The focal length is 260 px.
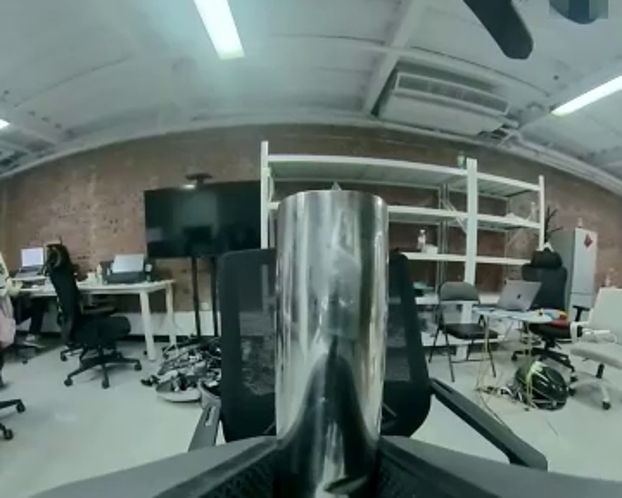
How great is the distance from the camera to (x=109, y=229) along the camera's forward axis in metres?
3.001

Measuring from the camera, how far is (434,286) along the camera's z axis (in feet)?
9.886

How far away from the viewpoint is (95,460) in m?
0.884

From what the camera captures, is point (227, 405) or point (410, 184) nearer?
point (227, 405)

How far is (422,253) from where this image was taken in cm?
253.5

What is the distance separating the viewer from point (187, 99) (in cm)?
289.3

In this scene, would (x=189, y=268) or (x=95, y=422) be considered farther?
(x=189, y=268)

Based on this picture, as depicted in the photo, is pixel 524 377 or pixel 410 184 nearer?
pixel 524 377

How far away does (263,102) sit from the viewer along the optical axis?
3.305m

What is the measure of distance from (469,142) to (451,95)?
963 millimetres

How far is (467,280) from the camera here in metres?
2.449

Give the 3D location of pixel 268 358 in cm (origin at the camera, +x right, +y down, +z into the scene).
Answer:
(-9.5, 23.6, 53.2)

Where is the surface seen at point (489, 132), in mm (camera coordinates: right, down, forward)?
(2298, -1649, 3050)

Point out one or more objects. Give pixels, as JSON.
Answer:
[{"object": "vacuum wand", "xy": [329, 322]}]

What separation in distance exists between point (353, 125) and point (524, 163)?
256.0cm

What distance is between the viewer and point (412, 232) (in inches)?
122.70

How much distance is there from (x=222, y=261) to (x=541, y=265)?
3211 mm

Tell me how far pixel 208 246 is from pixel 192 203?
0.477m
